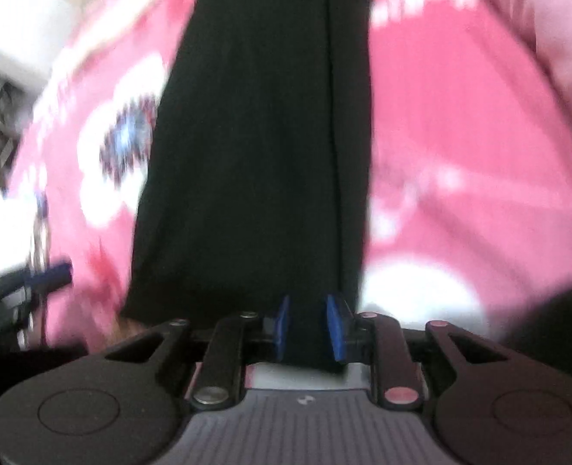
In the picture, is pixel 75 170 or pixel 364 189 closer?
pixel 364 189

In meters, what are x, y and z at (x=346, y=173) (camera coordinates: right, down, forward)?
(0.042, -0.041, 0.220)

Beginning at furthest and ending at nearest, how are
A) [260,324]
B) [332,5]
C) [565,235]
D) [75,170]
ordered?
[75,170]
[332,5]
[565,235]
[260,324]

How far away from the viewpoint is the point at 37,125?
55.1 cm

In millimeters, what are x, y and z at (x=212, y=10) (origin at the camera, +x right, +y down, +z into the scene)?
(-102, -294, 348)

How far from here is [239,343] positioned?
0.257ft

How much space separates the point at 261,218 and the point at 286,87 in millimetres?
117

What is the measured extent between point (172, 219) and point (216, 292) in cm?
8.4

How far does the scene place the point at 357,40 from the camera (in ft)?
0.795

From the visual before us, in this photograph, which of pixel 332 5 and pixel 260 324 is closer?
pixel 260 324

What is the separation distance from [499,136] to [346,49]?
147mm

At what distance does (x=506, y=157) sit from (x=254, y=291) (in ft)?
0.656

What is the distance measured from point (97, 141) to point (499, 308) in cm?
47.9

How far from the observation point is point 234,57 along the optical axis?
0.299m

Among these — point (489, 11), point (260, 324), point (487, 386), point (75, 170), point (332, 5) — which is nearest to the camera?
point (487, 386)

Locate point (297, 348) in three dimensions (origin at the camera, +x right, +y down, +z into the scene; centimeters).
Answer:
(0.7, 7.1, 18.9)

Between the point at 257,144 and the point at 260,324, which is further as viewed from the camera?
the point at 257,144

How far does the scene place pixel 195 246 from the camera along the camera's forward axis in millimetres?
263

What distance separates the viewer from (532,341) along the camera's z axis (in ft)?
0.488

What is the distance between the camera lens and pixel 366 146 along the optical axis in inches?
8.56

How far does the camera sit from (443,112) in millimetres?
200

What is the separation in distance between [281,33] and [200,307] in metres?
0.268

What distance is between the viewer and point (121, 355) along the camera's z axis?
6.9 cm
